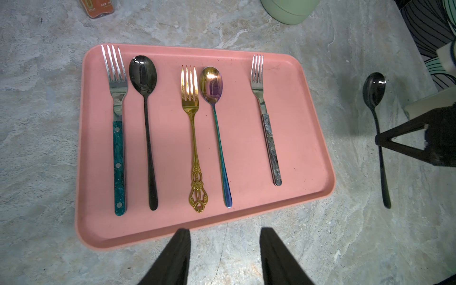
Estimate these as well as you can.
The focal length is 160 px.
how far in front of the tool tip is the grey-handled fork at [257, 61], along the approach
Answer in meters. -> 0.286 m
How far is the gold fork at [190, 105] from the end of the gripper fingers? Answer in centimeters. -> 20.1 cm
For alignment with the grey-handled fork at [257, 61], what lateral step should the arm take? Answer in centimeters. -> 6.2 cm to the right
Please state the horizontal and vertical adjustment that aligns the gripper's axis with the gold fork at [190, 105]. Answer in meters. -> 0.056 m to the left, 0.024 m up
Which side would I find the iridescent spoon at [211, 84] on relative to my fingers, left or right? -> left
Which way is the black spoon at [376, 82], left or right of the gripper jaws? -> right
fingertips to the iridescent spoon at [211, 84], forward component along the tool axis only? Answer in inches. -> 8.1 in
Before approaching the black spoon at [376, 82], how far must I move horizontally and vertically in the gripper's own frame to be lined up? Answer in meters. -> 0.286 m to the right, 0.049 m up
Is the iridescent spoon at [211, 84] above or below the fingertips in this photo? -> above
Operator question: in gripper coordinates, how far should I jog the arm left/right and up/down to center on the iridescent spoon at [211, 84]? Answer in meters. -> 0.023 m to the left, 0.052 m up
